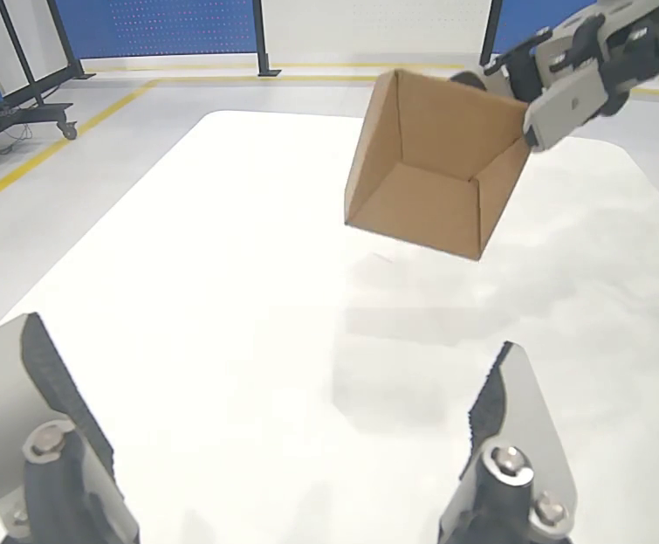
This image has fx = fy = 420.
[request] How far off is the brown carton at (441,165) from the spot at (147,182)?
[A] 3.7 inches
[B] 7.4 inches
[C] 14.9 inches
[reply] C
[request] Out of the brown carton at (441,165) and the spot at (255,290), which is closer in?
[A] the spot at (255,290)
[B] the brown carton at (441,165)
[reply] B
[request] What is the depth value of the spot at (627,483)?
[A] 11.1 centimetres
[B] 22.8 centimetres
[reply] B
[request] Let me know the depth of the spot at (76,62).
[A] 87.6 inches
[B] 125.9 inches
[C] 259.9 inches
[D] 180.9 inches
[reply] B
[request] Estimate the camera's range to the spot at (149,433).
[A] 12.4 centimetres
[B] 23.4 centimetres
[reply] B
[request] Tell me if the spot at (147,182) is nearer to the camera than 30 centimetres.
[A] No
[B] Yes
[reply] A
